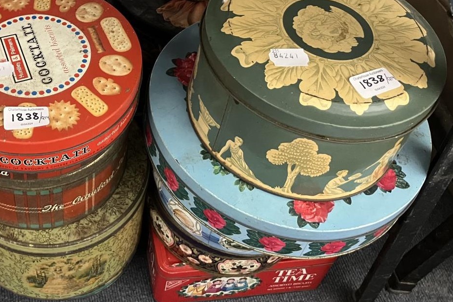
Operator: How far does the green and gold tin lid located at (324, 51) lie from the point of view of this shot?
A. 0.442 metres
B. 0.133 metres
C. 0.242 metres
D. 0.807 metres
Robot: D
